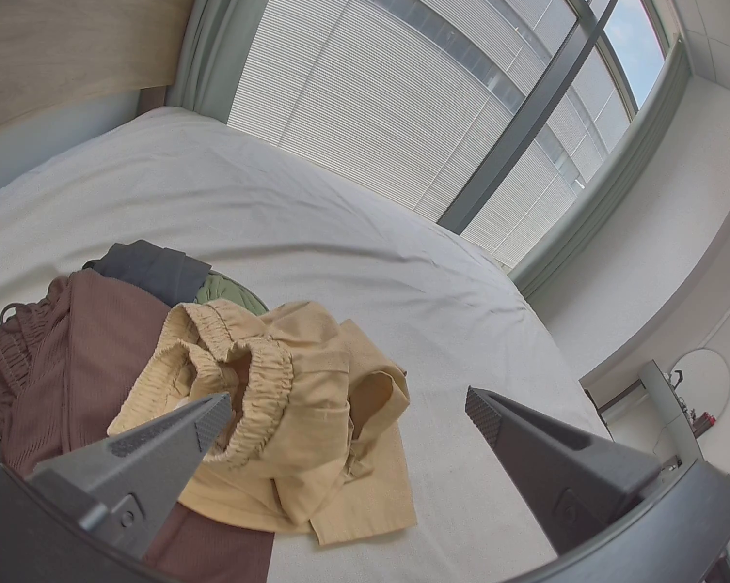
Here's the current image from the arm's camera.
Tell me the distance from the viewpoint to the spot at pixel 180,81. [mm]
In camera coordinates, the spot at pixel 180,81 has a depth of 606 mm.
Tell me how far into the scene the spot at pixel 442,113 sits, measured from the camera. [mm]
In this image, the depth of the spot at pixel 442,113 is roughly 1054 mm.
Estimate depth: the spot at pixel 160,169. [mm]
The estimated depth of the spot at pixel 160,169 from the camera is 410 mm.
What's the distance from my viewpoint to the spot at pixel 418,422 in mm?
Measured from the camera, the spot at pixel 418,422 is 372 mm away.
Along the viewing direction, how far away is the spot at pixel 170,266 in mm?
The estimated depth of the spot at pixel 170,266 from the camera is 253 mm.
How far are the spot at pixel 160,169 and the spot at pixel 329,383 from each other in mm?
The spot at pixel 160,169 and the spot at pixel 329,383 sit about 591 mm from each other.
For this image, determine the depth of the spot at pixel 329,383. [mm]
Measured from the camera, the spot at pixel 329,383 is 179 mm away.
